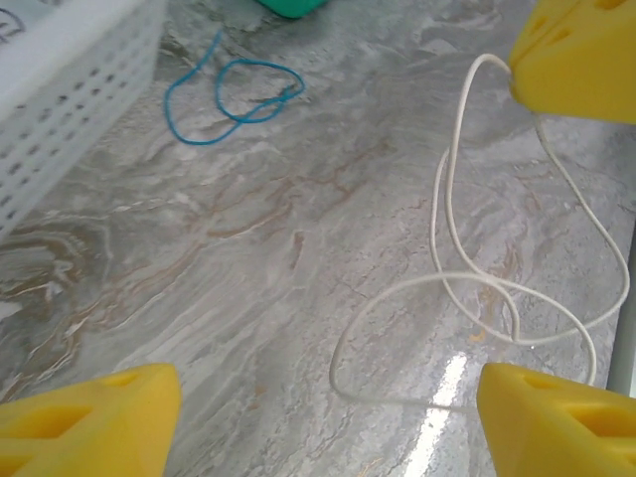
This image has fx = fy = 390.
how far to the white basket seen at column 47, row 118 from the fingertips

The fingertips are 6.2 inches from the white basket seen at column 47, row 118.

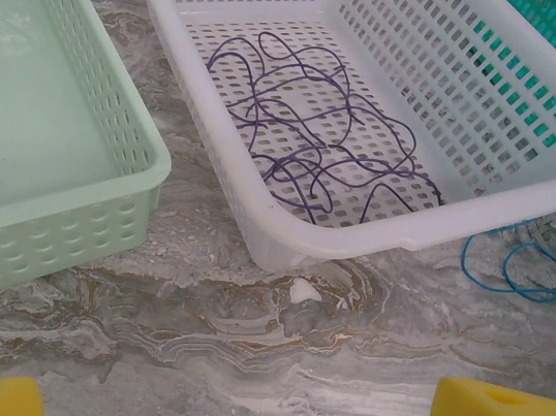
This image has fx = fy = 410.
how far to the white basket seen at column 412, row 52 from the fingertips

The fingertips are 14.6 inches from the white basket seen at column 412, row 52.

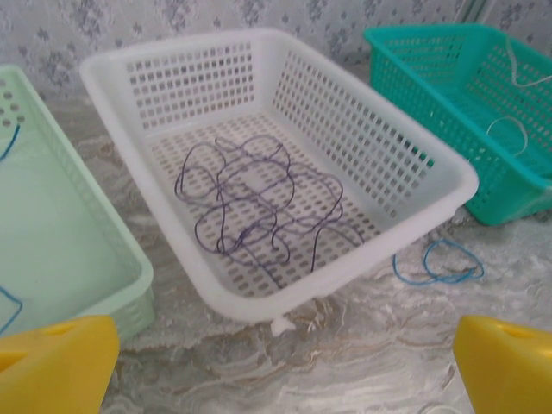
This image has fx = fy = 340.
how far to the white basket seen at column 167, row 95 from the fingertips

The fingertips are 15.6 inches from the white basket seen at column 167, row 95.

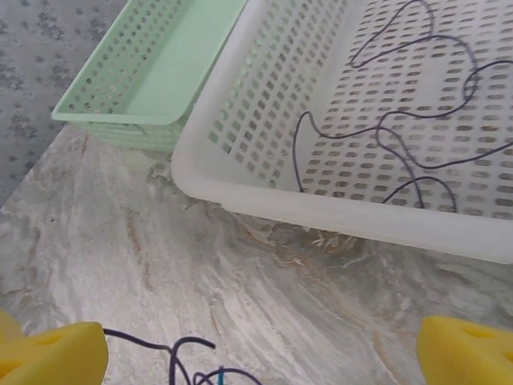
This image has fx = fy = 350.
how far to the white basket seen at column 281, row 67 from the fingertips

The fingertips are 10.4 inches from the white basket seen at column 281, row 67.

